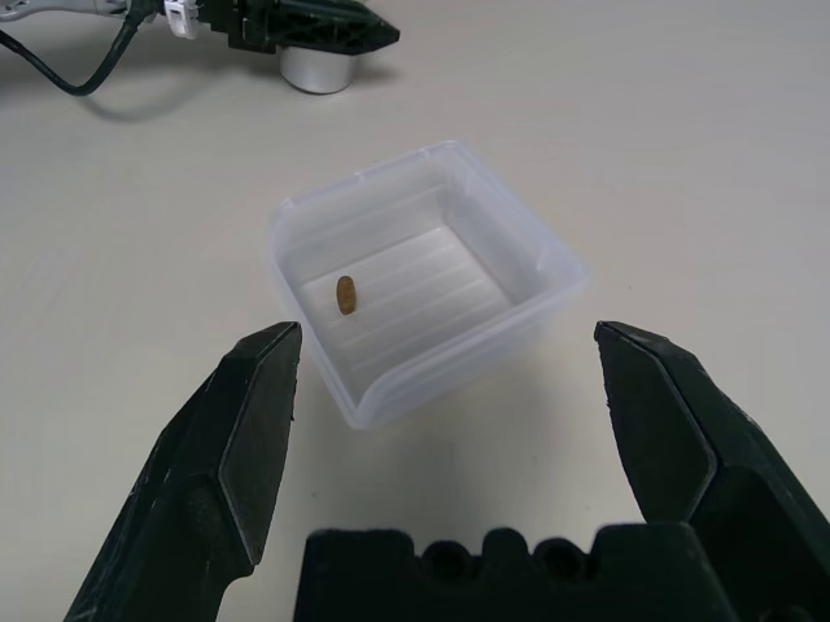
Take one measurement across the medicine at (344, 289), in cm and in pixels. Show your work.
Actual span ≈ 1.8 cm
Edge pixels: (343, 276), (348, 313)
Span in the image = √((348 − 343)² + (313 − 276)²) = 37 px
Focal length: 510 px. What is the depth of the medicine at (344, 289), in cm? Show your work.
Depth = focal length × actual span / span in the image = 510 × 1.8 / 37 = 24.8 cm
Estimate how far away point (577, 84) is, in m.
0.38
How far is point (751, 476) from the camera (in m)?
0.07
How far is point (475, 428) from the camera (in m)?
0.22
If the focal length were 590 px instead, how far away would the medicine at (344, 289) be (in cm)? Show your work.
Depth = focal length × actual span / span in the image = 590 × 1.8 / 37 = 28.7 cm
